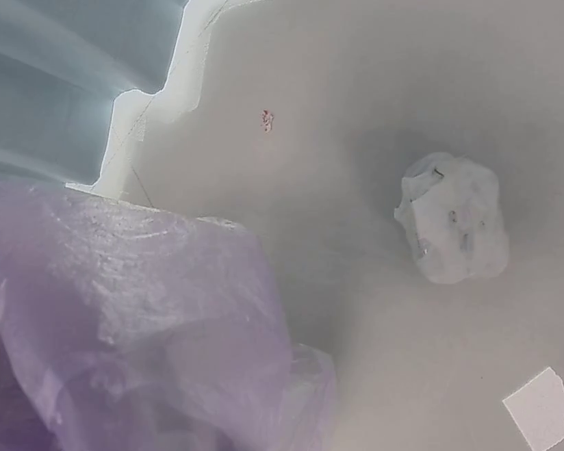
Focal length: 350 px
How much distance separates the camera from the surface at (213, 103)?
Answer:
Approximately 0.500 m
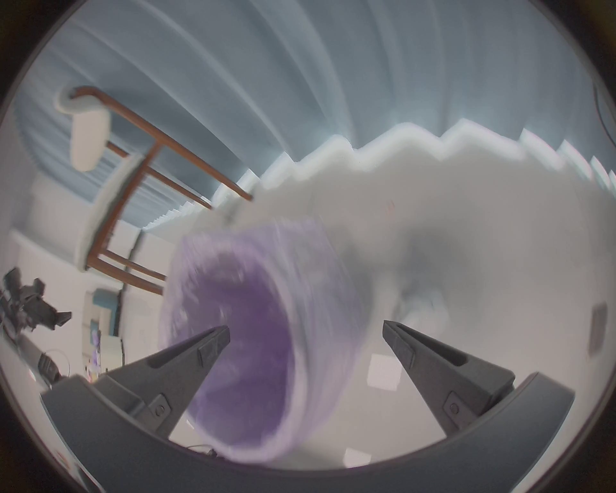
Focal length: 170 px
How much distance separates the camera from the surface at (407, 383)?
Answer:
Approximately 0.208 m
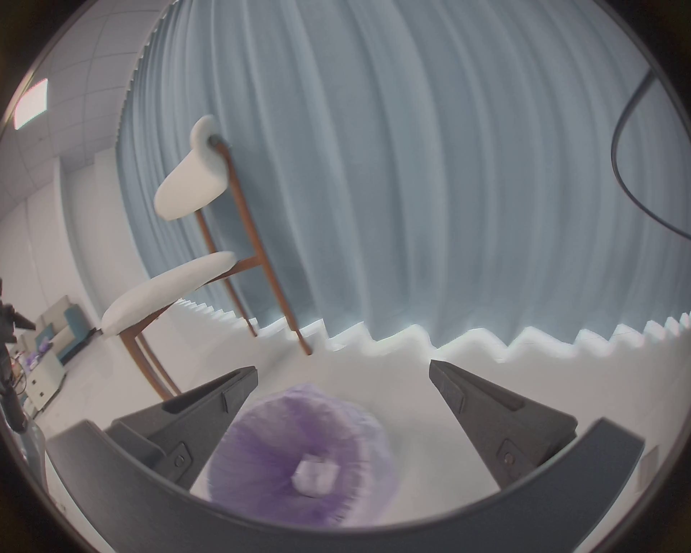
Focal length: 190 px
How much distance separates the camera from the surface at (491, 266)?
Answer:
Approximately 0.404 m
